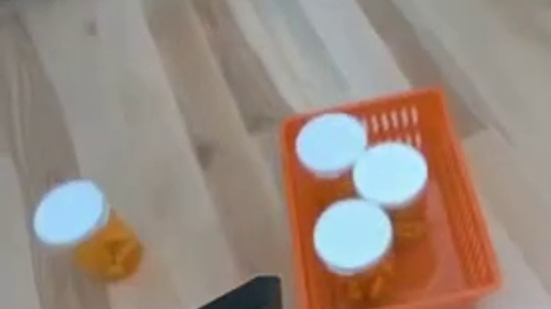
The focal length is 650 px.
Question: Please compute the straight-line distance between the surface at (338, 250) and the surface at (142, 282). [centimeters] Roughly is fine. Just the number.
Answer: 16

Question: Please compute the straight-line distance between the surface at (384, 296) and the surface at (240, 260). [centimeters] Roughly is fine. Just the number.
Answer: 11

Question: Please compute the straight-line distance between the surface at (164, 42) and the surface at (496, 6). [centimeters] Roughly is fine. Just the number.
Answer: 29

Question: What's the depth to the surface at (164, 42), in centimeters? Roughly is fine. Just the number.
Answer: 60

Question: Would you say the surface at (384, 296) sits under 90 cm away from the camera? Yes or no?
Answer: yes

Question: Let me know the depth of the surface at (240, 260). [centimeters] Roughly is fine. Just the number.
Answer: 46

